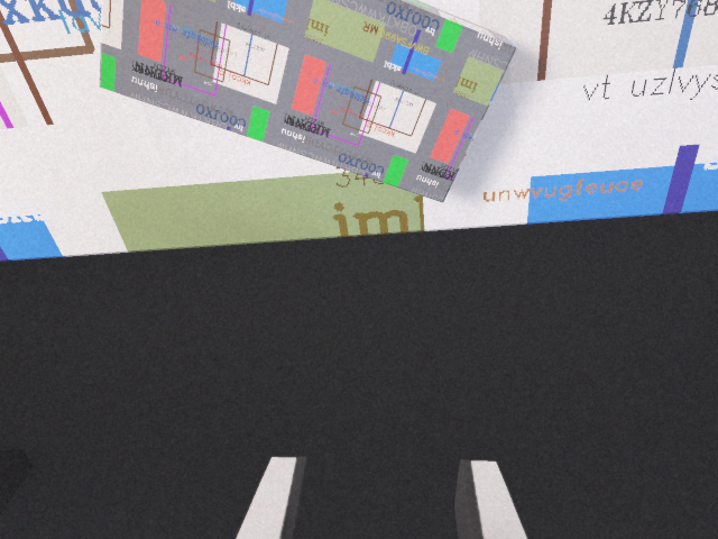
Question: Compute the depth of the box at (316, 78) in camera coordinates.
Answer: 17.6 centimeters

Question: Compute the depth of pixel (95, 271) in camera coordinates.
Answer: 102.7 centimeters

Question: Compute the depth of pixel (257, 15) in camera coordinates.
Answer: 16.6 centimeters

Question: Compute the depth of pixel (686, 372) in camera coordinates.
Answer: 109.5 centimeters

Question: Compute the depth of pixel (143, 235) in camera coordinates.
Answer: 24.6 centimeters

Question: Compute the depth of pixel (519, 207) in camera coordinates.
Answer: 22.5 centimeters

